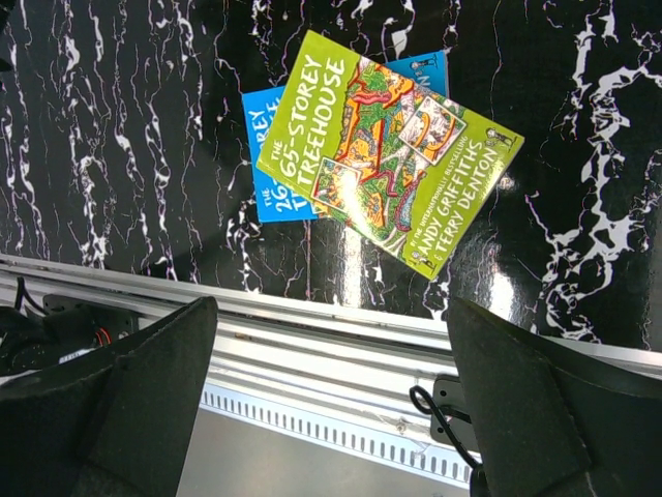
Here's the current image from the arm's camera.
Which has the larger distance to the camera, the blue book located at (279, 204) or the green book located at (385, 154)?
The blue book

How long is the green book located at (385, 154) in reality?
19.6 cm

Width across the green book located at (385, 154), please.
12.5 cm

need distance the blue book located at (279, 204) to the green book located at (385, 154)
12.8 cm

